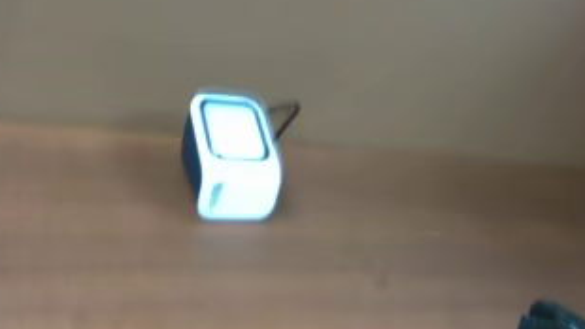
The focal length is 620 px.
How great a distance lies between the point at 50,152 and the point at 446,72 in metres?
0.523

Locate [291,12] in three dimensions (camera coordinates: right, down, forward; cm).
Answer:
(-0.2, -18.0, 71.8)

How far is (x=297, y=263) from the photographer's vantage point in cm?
64.5

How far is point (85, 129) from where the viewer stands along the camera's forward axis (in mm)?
717

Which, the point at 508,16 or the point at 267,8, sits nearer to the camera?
the point at 267,8

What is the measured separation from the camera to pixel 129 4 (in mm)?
647

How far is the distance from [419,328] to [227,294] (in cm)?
19.3

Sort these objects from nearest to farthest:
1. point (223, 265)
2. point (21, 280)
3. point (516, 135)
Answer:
point (21, 280)
point (223, 265)
point (516, 135)

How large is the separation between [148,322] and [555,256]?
1.768 feet

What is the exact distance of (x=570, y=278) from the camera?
2.577 feet

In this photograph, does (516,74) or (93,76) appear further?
(516,74)

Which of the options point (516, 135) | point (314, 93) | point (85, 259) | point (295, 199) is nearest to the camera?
point (85, 259)

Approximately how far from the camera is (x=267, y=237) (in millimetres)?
664

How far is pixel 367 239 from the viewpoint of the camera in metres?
0.719

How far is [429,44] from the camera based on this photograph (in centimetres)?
81.0

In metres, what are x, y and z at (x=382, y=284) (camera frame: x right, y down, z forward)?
(0.090, 0.123, 0.662)

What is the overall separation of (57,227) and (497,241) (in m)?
0.530

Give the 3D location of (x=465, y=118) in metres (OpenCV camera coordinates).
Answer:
(0.243, -0.068, 0.912)

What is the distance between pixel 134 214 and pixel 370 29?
368mm

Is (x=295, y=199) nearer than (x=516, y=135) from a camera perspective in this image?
Yes

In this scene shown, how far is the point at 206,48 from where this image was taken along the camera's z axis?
0.711 meters

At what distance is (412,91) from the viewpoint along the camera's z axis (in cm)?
85.1

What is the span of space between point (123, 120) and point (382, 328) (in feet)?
1.243
